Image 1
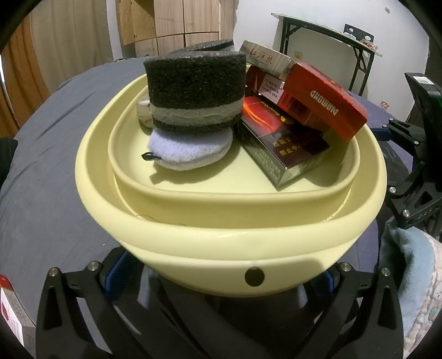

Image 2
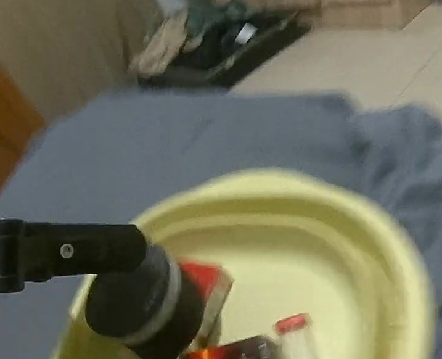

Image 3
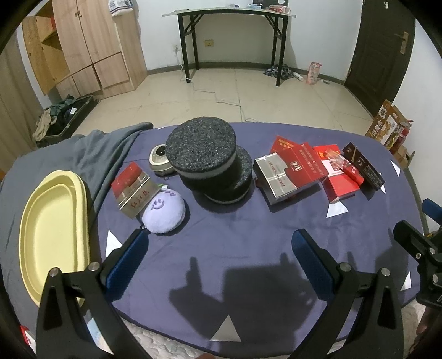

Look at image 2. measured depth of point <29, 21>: 168.2 cm
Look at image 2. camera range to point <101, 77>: 203.5 cm
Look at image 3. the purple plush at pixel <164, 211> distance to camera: 19.7 cm
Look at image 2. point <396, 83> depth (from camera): 135.7 cm
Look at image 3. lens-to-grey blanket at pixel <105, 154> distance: 26.9 cm
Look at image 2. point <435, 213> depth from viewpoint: 34.3 cm
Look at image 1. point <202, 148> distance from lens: 10.4 cm
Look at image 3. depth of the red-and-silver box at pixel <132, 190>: 18.8 cm
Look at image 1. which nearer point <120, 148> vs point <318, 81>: point <318, 81>
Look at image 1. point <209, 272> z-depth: 5.6 cm
